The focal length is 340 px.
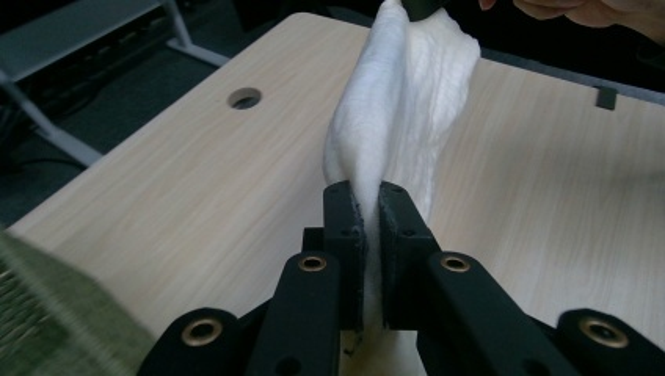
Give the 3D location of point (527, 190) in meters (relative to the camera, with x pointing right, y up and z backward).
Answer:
(0.210, -0.002, -0.365)

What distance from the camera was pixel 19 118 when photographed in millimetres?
1422

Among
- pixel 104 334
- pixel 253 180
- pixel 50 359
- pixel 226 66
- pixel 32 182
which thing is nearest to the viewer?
pixel 104 334

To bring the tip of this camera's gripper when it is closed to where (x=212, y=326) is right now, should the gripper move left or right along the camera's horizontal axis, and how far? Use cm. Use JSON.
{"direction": "left", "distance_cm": 3.0}

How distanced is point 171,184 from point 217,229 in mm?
91

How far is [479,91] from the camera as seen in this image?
18.29 inches

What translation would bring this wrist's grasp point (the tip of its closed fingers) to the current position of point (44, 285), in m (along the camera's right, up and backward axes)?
(-0.184, -0.052, -0.092)

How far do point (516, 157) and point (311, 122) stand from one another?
251mm

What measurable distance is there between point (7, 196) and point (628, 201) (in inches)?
72.26

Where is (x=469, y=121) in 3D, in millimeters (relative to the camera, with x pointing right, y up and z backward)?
(174, 85, -431)

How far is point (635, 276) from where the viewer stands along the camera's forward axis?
30.5 centimetres

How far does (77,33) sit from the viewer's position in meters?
1.378

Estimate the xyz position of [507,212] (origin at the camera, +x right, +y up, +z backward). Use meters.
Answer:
(0.180, -0.025, -0.349)

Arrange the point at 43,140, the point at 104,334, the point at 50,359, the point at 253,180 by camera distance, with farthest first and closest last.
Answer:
the point at 43,140 > the point at 253,180 > the point at 50,359 > the point at 104,334

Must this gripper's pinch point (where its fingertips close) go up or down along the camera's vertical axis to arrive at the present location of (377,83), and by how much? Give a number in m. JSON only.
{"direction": "up", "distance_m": 0.047}

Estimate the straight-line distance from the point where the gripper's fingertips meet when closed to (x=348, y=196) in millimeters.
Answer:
17

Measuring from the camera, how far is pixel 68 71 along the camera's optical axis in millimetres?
1675

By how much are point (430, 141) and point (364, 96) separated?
0.209ft

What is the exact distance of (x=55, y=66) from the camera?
5.297 ft

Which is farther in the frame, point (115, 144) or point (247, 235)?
point (115, 144)

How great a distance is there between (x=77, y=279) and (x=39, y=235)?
14.1 centimetres

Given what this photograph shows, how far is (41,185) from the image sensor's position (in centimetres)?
133.9

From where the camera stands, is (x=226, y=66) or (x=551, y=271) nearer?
(x=551, y=271)

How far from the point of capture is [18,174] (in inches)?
54.01

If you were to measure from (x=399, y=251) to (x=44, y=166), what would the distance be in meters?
1.790

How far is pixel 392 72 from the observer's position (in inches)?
5.45

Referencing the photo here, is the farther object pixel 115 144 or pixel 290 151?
pixel 115 144
